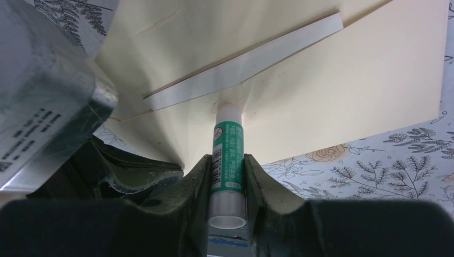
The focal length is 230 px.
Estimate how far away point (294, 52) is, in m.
0.131
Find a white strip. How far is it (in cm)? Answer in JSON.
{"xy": [226, 75], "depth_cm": 14.4}
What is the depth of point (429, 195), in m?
0.225
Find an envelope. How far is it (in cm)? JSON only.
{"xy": [354, 89], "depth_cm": 14.6}
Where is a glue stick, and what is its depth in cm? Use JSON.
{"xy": [227, 201], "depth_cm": 11.2}
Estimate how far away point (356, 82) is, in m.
0.142
